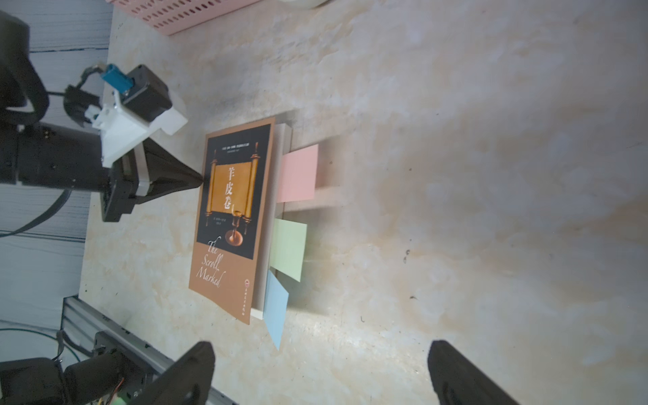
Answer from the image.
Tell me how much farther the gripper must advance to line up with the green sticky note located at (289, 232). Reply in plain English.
142 millimetres along the approach axis.

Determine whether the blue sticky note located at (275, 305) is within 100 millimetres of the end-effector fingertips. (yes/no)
no

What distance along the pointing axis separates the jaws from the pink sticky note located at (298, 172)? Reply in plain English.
174 millimetres or so.

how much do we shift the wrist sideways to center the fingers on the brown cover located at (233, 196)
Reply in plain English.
105 millimetres left to line up with the brown cover located at (233, 196).

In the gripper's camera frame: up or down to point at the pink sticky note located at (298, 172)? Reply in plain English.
Shift up, then it points at the pink sticky note located at (298, 172).

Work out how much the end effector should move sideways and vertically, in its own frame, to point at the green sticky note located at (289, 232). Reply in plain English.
Aligning the claw with the green sticky note located at (289, 232) in the gripper's frame takes 36 millimetres left and 40 millimetres down.

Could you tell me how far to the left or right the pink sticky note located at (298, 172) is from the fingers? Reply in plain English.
Should be 27 millimetres left.

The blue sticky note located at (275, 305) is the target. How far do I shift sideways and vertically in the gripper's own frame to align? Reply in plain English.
The in-plane displacement from the gripper axis to the blue sticky note located at (275, 305) amounts to 48 millimetres left and 96 millimetres down.

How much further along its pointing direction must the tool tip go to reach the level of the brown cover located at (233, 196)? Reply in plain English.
180 millimetres along the approach axis.

